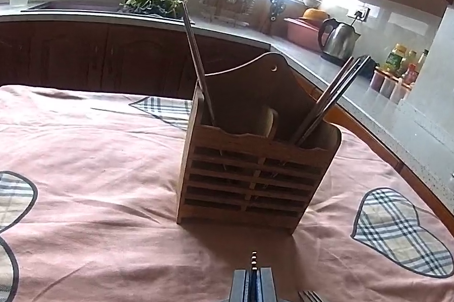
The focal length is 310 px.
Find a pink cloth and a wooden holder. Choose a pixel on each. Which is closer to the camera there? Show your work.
Pink cloth: pixel (116, 280), depth ≈ 24.3 cm
Wooden holder: pixel (239, 177), depth ≈ 30.5 cm
Compare the depths: 24.3 < 30.5
Closer to the camera: pink cloth
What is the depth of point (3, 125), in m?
0.352
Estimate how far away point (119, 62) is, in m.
1.145
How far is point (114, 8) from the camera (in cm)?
119.8
